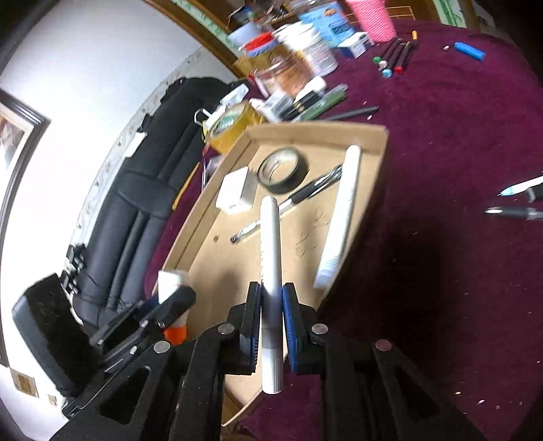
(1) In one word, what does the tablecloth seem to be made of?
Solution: Fabric
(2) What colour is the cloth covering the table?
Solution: Dark purple or maroon
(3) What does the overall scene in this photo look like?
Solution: A black robotic gripper reaches over a table covered with a dark cloth, holding a slim white stick above a shallow tan tray. The tray contains a few small items, including a roll of dark tape and a white block. Jars, pens and other supplies are scattered around the table, with a black padded chair to the left.
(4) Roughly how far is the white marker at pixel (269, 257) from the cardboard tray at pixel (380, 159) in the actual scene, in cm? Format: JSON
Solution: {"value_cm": 11.5}
